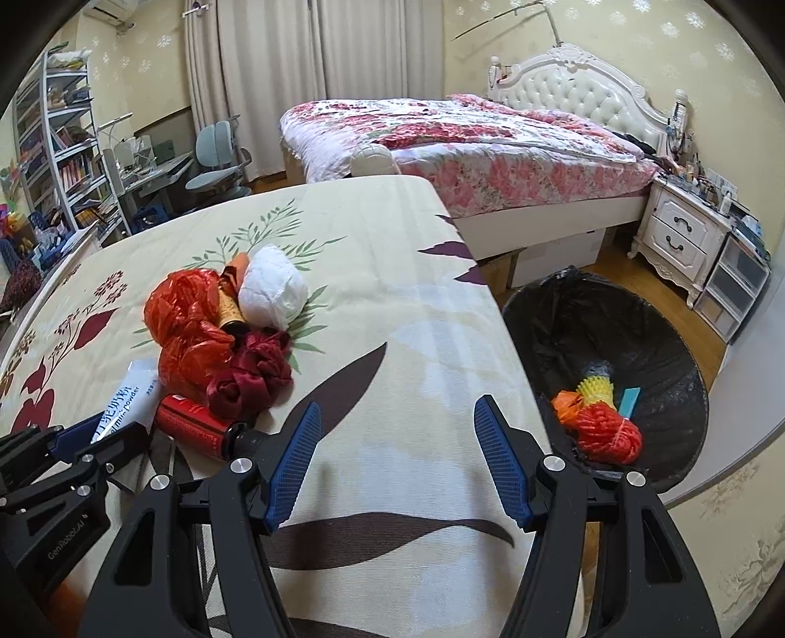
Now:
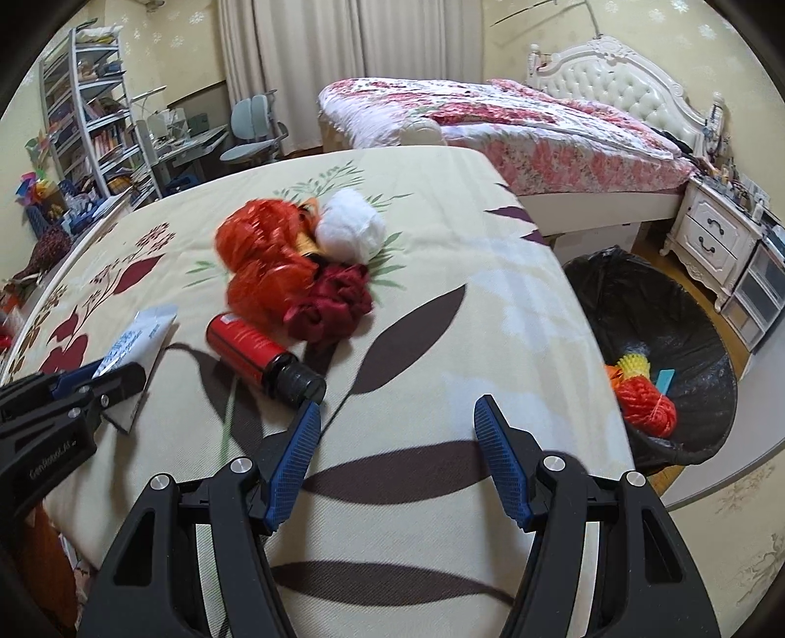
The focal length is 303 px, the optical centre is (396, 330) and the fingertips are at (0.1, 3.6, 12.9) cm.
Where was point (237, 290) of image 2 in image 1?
[165, 366]
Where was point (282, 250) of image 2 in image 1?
[201, 324]
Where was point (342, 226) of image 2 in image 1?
[259, 292]
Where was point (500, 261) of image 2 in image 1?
[427, 311]
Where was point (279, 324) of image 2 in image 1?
[206, 398]
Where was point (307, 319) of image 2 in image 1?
[225, 397]
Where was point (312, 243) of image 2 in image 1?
[235, 308]
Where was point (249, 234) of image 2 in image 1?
[170, 310]
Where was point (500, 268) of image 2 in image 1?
[426, 319]
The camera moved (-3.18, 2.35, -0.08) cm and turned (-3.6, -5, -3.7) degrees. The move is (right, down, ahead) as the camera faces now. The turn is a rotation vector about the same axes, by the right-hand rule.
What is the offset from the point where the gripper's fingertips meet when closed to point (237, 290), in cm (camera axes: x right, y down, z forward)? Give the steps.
Same point in image 1: (165, 366)
Lens distortion: too large to triangulate
Estimated depth ~ 13.8 cm
Right of the camera ~ -8.1 cm
Down from the camera ~ -2.0 cm
Offset = (right, down, depth) - fingertips = (-8.1, -2.0, 13.8) - (0.1, 3.6, 12.9) = (-8.2, -5.6, 0.9) cm
Is that point where the fingertips would close? no
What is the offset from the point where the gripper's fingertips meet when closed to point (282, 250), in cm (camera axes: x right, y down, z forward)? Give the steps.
Same point in image 1: (201, 324)
Lens distortion: too large to triangulate
Estimated depth ~ 14.5 cm
Right of the camera ~ -5.9 cm
Down from the camera ~ -4.2 cm
Offset = (right, down, depth) - fingertips = (-5.9, -4.2, 14.5) - (0.1, 3.6, 12.9) = (-6.0, -7.8, 1.6) cm
Is that point where the fingertips would close? no
